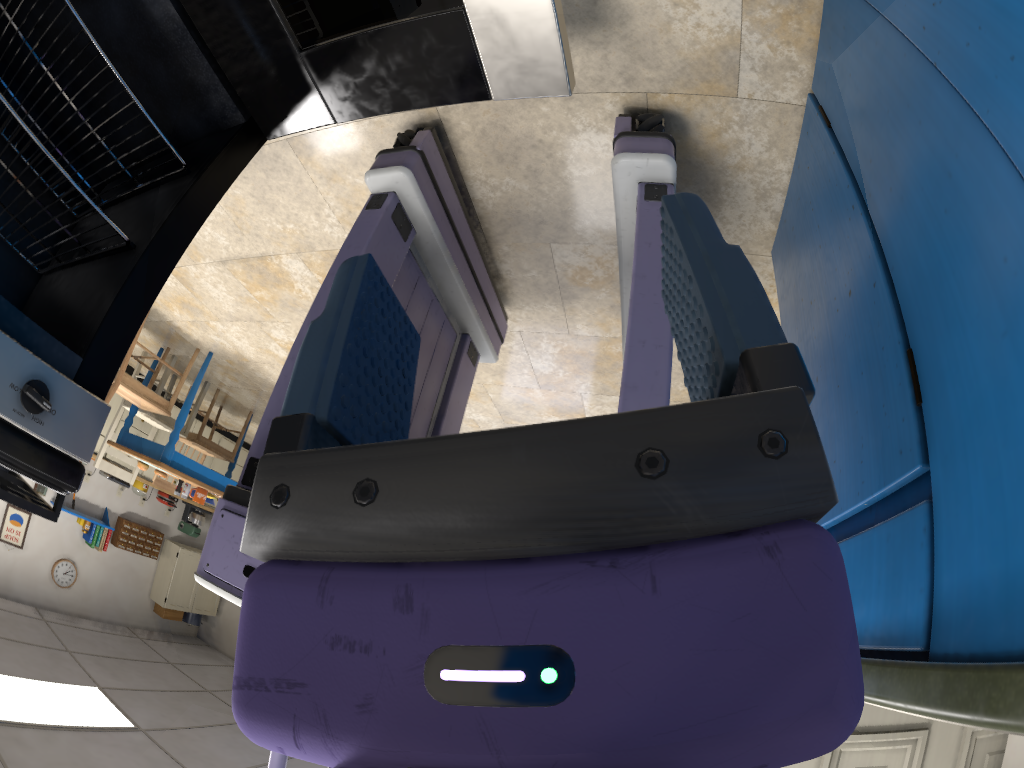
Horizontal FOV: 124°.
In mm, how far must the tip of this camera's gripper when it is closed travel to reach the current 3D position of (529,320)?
1396

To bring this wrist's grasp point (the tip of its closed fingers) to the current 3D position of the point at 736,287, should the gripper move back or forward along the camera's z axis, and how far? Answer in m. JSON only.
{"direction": "back", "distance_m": 0.045}

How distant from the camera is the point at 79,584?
9.761 feet

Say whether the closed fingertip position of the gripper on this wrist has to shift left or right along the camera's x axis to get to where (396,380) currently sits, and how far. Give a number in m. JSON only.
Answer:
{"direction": "left", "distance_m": 0.035}

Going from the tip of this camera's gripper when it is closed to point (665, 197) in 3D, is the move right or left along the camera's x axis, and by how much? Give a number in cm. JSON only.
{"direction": "right", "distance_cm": 3.3}

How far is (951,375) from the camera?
0.903ft

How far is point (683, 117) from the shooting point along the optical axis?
0.759 meters

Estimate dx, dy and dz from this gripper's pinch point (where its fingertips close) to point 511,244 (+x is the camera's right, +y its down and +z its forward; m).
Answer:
(-0.005, -0.336, 1.078)

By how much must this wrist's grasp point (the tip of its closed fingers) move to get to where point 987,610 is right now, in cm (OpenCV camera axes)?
(32.0, 18.5, 4.9)

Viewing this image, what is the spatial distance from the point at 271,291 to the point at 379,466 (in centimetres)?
188.6

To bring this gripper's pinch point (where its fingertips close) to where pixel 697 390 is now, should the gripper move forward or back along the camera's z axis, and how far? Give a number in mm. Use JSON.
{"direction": "back", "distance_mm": 25}

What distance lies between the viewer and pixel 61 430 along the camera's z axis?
379mm

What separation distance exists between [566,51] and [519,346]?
48.50 inches

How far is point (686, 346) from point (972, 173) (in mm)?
378

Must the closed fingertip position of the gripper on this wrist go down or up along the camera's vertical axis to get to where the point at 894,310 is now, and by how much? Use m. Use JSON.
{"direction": "up", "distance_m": 0.046}

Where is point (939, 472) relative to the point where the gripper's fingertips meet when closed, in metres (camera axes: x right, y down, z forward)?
(0.359, 0.106, 0.152)

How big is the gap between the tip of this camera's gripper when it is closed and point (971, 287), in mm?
382

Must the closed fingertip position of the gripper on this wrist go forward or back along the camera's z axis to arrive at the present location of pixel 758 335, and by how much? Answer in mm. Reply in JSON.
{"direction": "back", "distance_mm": 52}

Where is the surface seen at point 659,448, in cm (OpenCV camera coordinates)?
(2.0, 0.9, 6.3)

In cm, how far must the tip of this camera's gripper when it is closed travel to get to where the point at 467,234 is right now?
101.7
